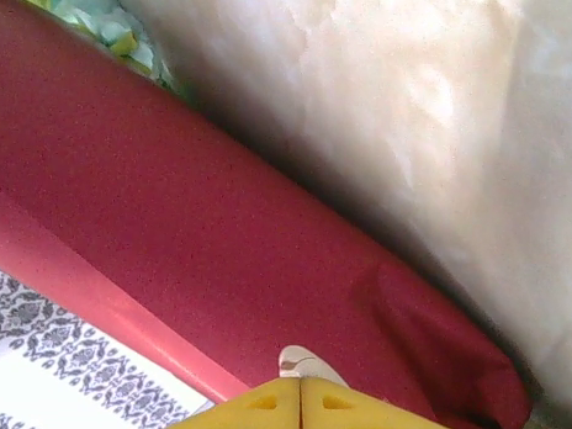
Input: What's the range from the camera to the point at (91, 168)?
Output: That's 17cm.
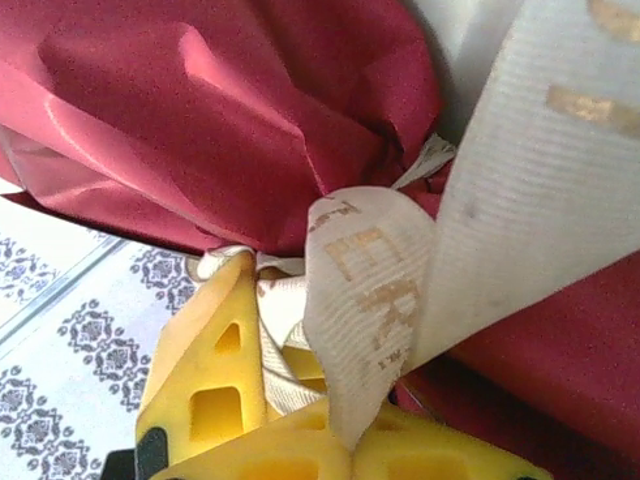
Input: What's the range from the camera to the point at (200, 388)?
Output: That's 10cm.
